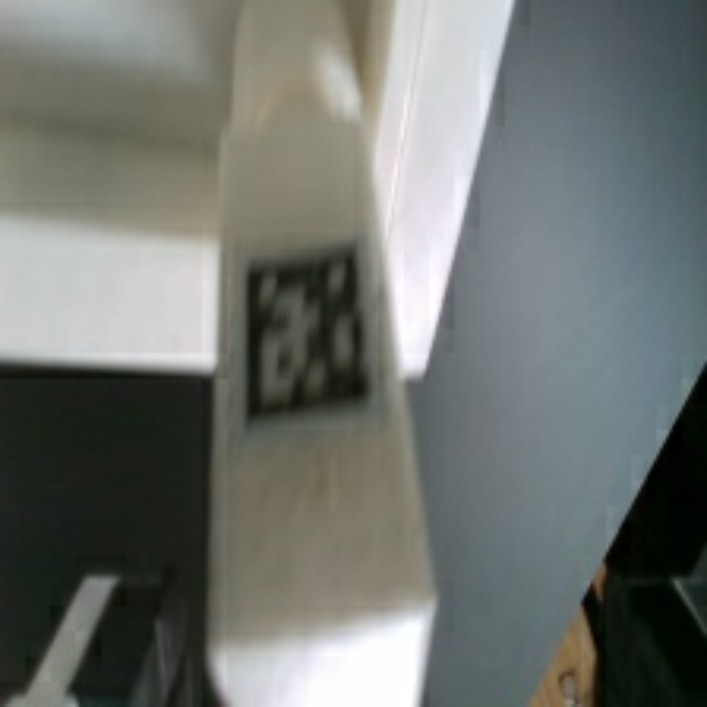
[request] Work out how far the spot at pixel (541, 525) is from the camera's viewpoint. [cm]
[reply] 25.9 centimetres or so.
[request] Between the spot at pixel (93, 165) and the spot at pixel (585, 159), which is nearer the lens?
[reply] The spot at pixel (93, 165) sits closer.
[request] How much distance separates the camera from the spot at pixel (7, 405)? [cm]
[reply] That's 17.8 centimetres.
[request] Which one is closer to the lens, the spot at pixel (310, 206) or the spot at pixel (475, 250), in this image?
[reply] Should be the spot at pixel (310, 206).
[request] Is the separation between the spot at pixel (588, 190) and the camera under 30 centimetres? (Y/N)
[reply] Y
